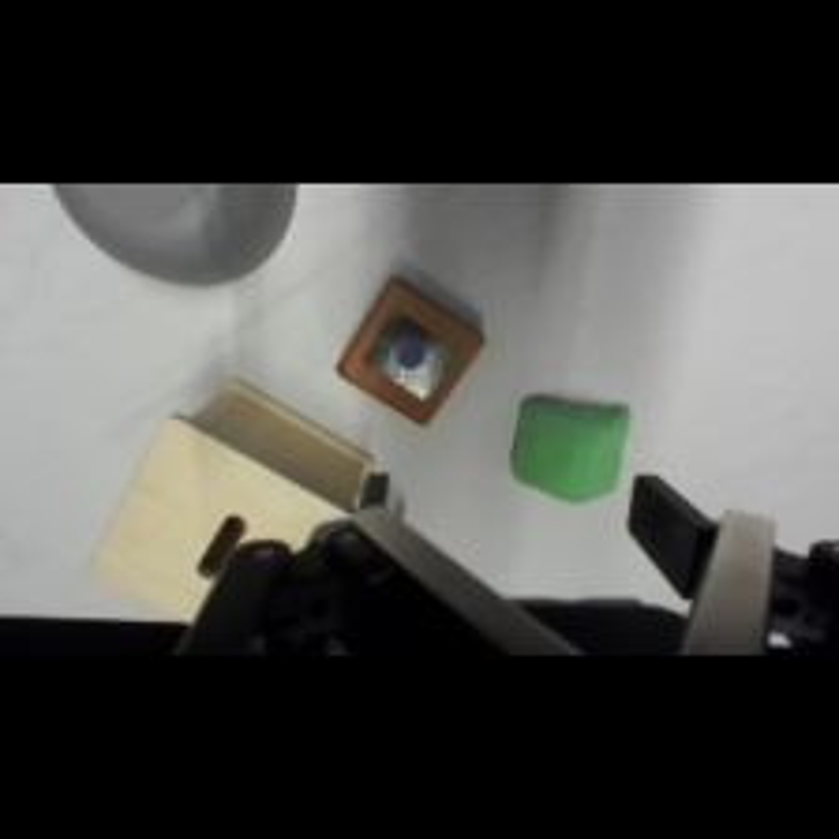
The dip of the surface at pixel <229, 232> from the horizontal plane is 45°.
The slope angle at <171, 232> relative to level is 24°.
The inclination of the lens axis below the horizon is 72°.
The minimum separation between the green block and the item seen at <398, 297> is 2.6 inches.
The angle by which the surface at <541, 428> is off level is 28°.
